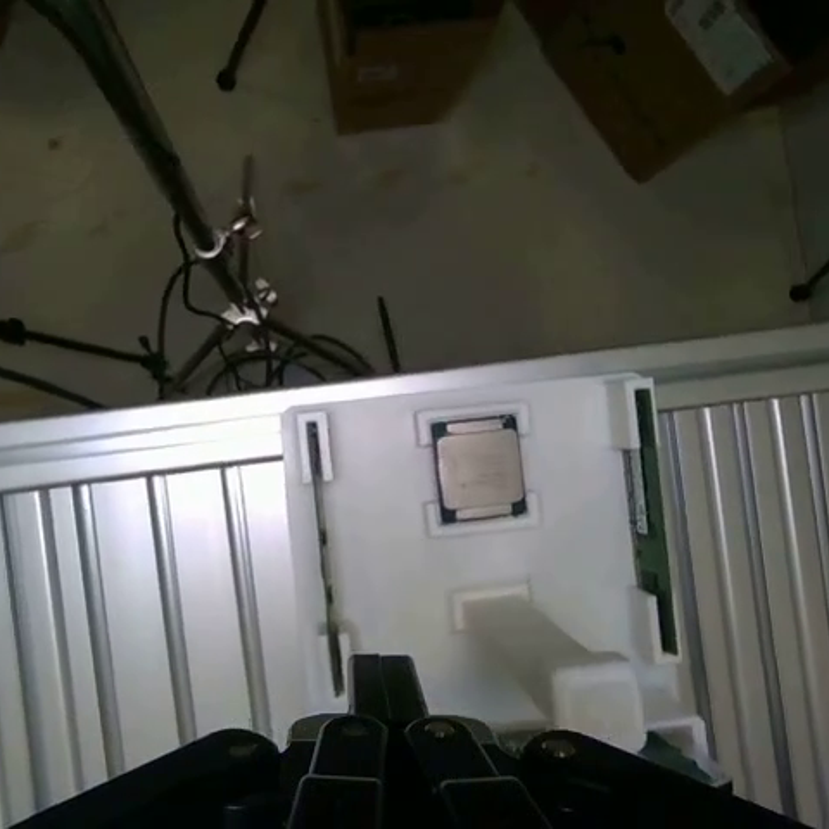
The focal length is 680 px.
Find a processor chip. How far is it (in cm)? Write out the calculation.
Position in the image: (477, 453)
Endpoints: (474, 420), (484, 518)
Size in the image = √((484 - 474)² + (518 - 420)²) = 99 px
Actual size ≈ 5.0 cm
Depth = focal length × actual size / size in the image = 680 × 5.0 / 99 = 34.3 cm
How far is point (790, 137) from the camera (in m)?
1.25
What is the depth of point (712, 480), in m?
0.37
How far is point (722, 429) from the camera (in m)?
0.37
